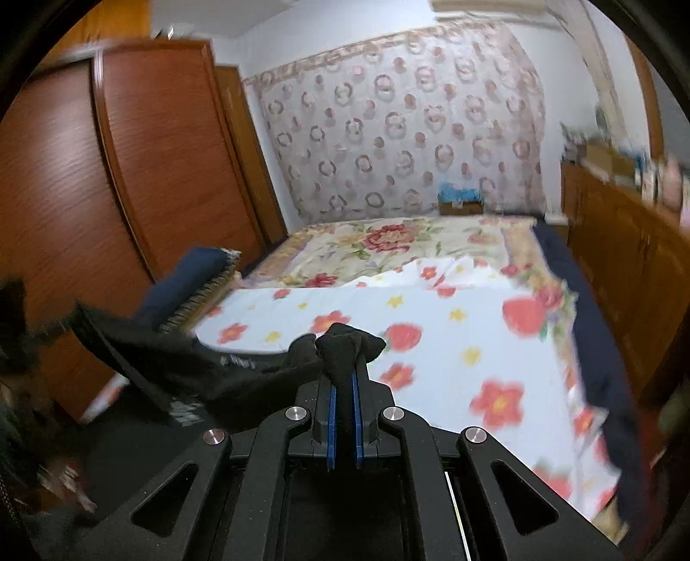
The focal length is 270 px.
Operator: What is the distance between the camera and the spot at (243, 222)?
Robot: About 139cm
Operator: closer to camera: the spot at (196, 168) or the spot at (437, 72)?
Robot: The spot at (196, 168)
Operator: Is the spot at (318, 192) nearer than 500cm to the camera or not? (yes/no)
Robot: Yes
Operator: Estimate the camera's range to the spot at (395, 85).
Robot: About 147cm
Operator: Say the depth of the spot at (400, 127).
Robot: About 166cm
